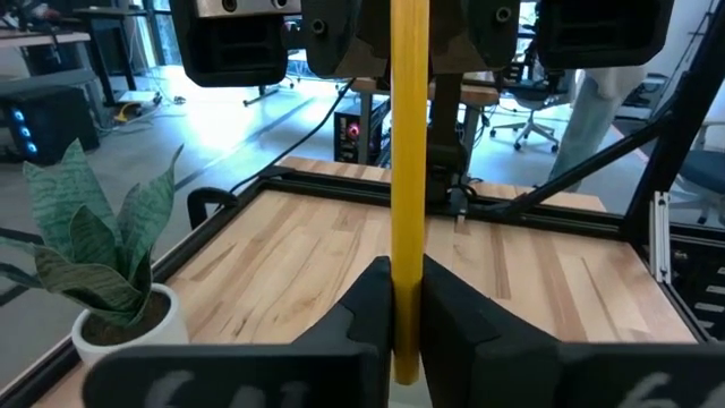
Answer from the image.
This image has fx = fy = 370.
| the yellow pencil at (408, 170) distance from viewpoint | 7.9 cm |
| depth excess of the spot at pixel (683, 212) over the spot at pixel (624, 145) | 178.1 cm |
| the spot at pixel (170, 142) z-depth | 326.3 cm |
